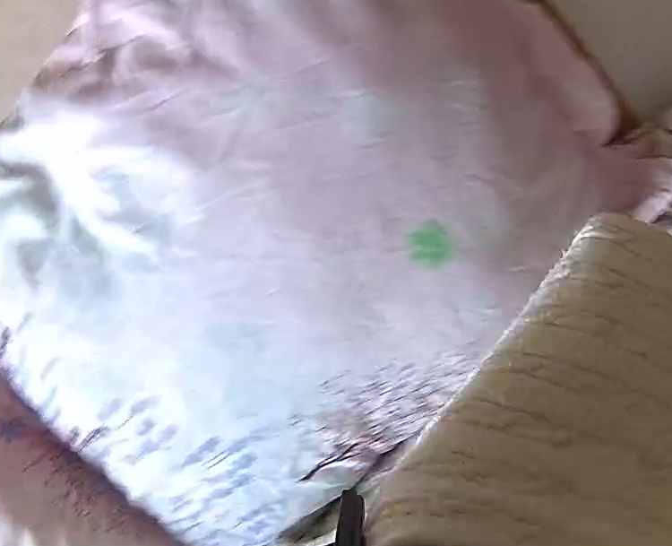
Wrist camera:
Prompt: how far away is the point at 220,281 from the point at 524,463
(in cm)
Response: 20.0cm

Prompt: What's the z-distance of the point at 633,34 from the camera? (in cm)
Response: 35.3cm

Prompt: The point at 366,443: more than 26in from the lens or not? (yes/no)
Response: No

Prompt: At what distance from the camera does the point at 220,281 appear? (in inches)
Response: 10.7in

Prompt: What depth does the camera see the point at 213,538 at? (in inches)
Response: 14.0in

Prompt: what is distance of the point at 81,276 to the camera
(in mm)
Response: 295mm

